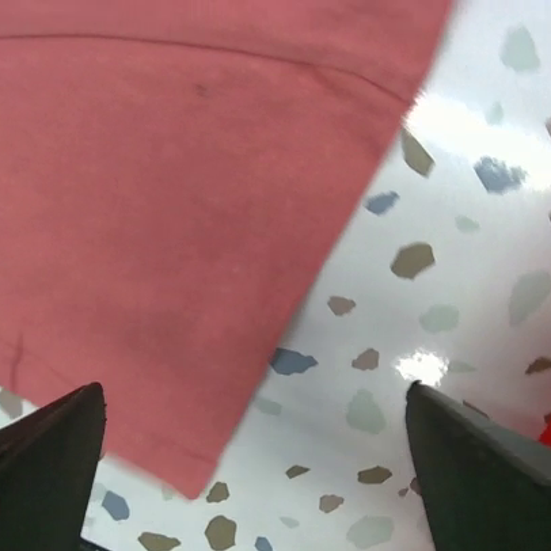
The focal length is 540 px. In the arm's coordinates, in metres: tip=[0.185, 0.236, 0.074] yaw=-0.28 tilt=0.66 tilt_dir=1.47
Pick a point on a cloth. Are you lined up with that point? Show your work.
Cloth: pixel (83, 190)
Spot straight below the gripper: (278, 343)
Gap right in the picture ≈ -0.074 m
Gap up in the picture ≈ 0.059 m
Picture right, in the arm's axes = (cos(yaw), sin(yaw)) = (cos(-0.28), sin(-0.28)) = (0.961, -0.276)
Picture up, in the arm's axes = (-sin(yaw), cos(yaw)) = (0.276, 0.961)
Move = gap right × picture right + gap up × picture up = -0.074 × (0.961, -0.276) + 0.059 × (0.276, 0.961) = (-0.055, 0.077) m
Target = tip + move = (0.185, 0.236) + (-0.055, 0.077) = (0.130, 0.313) m
Distance to move = √((-0.055)² + 0.077²) = 0.095 m
Lined up (within 0.02 m)? 0.095 ≥ 0.02, so no
